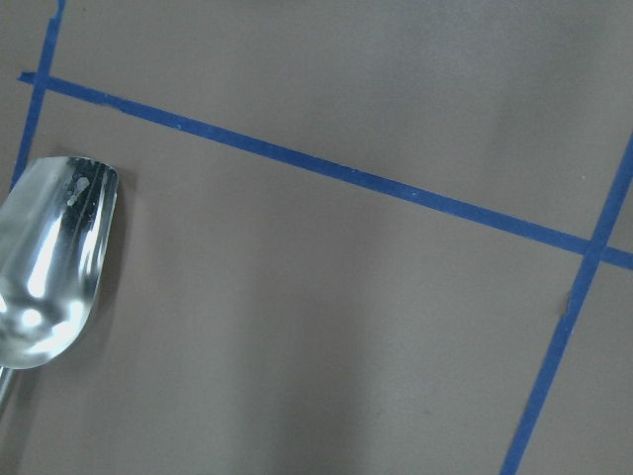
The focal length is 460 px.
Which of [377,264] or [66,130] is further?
[66,130]

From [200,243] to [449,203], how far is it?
0.175 meters

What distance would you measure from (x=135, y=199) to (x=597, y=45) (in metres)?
0.322

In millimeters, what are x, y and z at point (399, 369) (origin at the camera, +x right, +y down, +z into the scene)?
(56, 92, 314)

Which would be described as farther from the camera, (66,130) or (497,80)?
(66,130)

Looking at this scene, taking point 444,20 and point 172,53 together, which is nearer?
point 444,20

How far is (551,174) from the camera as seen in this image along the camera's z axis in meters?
0.290

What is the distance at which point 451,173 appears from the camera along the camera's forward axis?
29.9cm

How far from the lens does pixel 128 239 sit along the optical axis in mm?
337

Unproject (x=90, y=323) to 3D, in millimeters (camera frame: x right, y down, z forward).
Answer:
(-172, 66, 347)

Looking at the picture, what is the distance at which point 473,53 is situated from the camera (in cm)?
29.1

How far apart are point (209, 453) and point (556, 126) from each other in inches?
13.04

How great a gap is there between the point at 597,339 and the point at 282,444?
0.741ft

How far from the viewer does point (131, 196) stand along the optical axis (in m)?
0.334

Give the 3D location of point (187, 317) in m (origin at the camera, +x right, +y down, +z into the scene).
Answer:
(-0.095, 0.059, 0.335)

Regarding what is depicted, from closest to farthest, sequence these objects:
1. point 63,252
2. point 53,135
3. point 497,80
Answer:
1. point 497,80
2. point 63,252
3. point 53,135

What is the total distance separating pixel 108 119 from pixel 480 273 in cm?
28.3

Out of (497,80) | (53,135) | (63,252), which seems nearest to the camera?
(497,80)

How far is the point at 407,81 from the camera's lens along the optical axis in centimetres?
29.8

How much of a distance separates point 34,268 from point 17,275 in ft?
0.041

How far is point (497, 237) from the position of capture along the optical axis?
0.298 meters

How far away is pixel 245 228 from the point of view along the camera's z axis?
0.323m

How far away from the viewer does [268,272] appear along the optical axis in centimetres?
32.3
